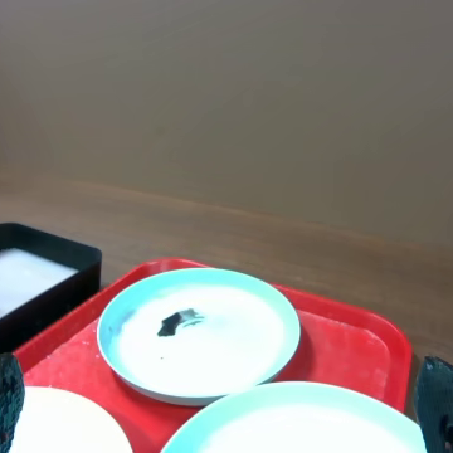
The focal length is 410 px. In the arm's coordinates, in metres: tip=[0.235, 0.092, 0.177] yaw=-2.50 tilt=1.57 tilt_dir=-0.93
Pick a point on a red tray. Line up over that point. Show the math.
Red tray: pixel (361, 340)
Going straight down, the gripper lands: below the image
Offset right in the image: about 0.136 m
Offset up in the image: about 0.237 m
Image right, in the arm's axes = (cos(yaw), sin(yaw)) = (cos(-2.50), sin(-2.50)) = (-0.801, -0.598)
Image up, in the arm's axes = (-sin(yaw), cos(yaw)) = (0.598, -0.801)
Move = offset right * image right + offset up * image up = 0.136 * (-0.801, -0.598) + 0.237 * (0.598, -0.801) = (0.033, -0.271) m
New position = tip + move = (0.235, 0.092) + (0.033, -0.271) = (0.268, -0.179) m
Length of the move = sqrt(0.033^2 + (-0.271)^2) = 0.273 m
Lined up before the move (within 0.02 m)? 0.273 >= 0.02, so no
